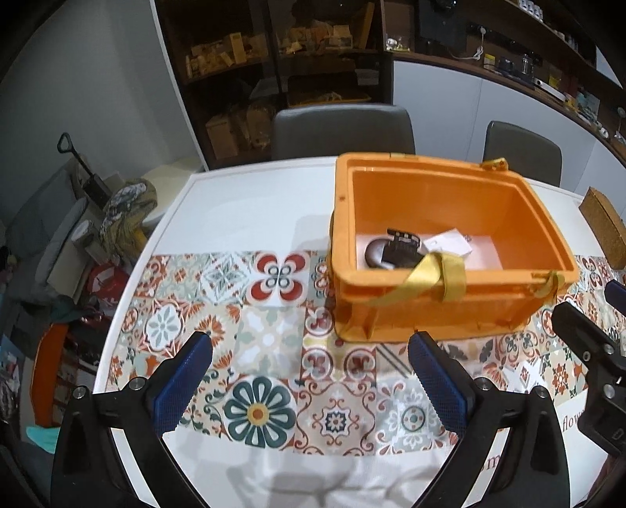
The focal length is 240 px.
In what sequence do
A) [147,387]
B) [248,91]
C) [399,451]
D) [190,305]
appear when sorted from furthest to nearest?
[248,91]
[190,305]
[399,451]
[147,387]

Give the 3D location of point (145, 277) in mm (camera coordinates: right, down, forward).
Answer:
(-323, 22, 393)

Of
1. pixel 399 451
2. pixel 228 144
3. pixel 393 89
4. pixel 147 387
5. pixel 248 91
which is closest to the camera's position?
pixel 147 387

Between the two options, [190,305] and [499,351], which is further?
[190,305]

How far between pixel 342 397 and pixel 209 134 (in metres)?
1.181

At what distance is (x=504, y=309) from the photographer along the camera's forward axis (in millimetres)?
218

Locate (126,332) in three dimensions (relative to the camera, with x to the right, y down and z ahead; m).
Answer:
(-0.325, 0.118, 0.323)

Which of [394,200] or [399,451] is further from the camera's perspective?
[394,200]

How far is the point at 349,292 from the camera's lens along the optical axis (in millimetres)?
193

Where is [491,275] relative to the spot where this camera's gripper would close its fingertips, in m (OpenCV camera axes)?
(0.150, -0.027, 0.026)

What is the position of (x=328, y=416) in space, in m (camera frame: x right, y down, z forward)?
(0.020, 0.172, 0.236)

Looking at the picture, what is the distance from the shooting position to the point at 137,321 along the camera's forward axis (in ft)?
1.103

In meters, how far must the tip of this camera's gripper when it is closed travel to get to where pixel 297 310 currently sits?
0.195

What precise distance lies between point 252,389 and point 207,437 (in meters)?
0.093

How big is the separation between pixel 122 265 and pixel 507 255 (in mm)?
1807

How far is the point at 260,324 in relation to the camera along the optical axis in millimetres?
317

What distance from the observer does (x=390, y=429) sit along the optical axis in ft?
0.711

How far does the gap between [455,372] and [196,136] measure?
1182mm

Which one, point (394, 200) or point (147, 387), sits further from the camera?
point (394, 200)

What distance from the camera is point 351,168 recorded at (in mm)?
283

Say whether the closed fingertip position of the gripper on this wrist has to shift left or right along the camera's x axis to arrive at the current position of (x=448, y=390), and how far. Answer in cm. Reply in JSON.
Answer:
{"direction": "right", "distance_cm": 5.0}

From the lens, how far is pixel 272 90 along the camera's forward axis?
1.156 meters

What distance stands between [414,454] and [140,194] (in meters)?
1.398

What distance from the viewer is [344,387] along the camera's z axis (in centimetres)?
25.6

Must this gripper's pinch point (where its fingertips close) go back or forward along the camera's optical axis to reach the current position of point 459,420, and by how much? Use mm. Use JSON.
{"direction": "back", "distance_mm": 74}

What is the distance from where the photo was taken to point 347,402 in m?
0.244

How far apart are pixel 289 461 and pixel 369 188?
0.353m
